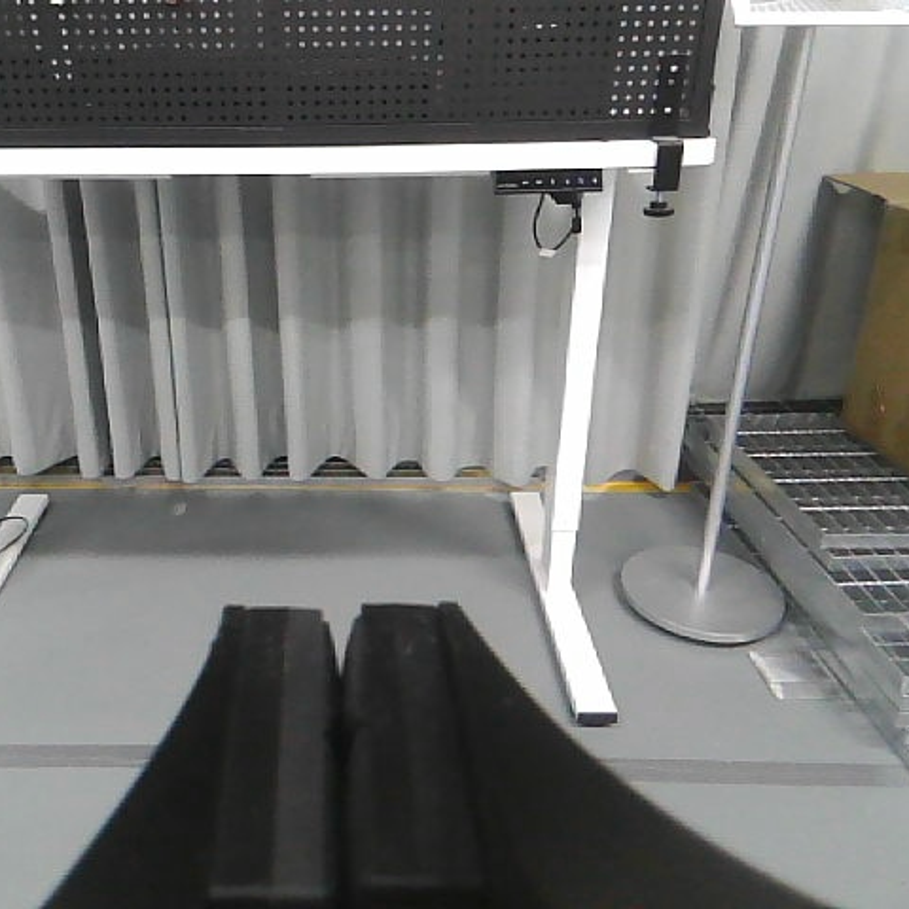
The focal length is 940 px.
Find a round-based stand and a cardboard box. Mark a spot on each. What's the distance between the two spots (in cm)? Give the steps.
Round-based stand: pixel (701, 593), depth ~ 166.4 cm
Cardboard box: pixel (894, 322), depth ~ 170.5 cm
Offset across the image ~ 60.5 cm
Depth offset = 170.5 - 166.4 = 4.1 cm
Total distance = sqrt(offset across the image**2 + depth offset**2) = sqrt(60.5**2 + 4.1**2) = 60.6 cm
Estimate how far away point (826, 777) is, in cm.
130.7
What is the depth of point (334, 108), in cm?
109.9
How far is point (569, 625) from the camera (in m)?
1.581
